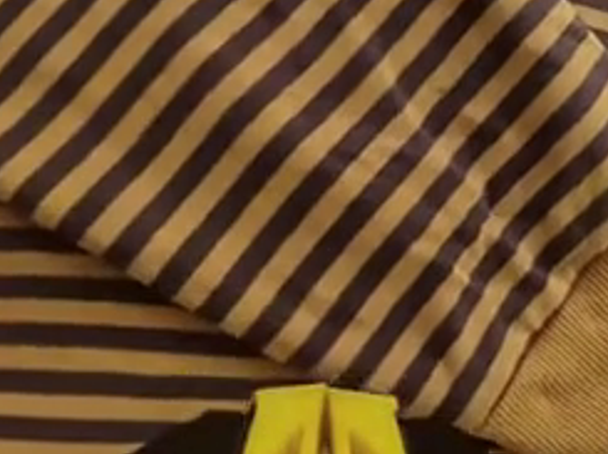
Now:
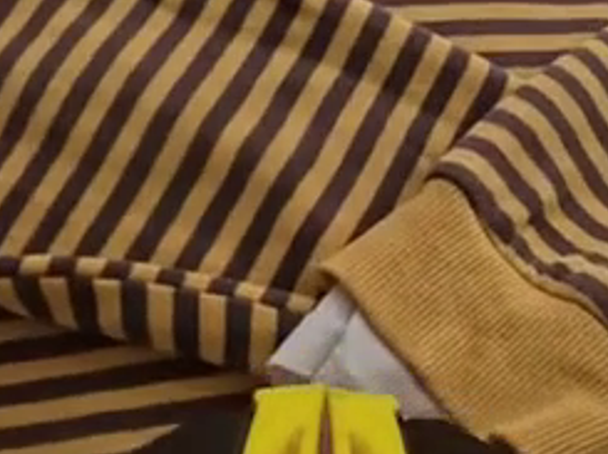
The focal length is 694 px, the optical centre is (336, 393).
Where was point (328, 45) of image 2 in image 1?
out of view
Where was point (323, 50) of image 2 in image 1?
out of view
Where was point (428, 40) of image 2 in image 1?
out of view
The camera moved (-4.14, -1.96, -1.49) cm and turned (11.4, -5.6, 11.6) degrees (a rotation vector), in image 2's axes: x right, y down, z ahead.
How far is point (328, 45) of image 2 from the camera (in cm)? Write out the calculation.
In image 1: out of view, so can't triangulate
Estimated depth: about 21.6 cm
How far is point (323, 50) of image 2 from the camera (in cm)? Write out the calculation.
In image 1: out of view, so can't triangulate
Estimated depth: about 21.6 cm
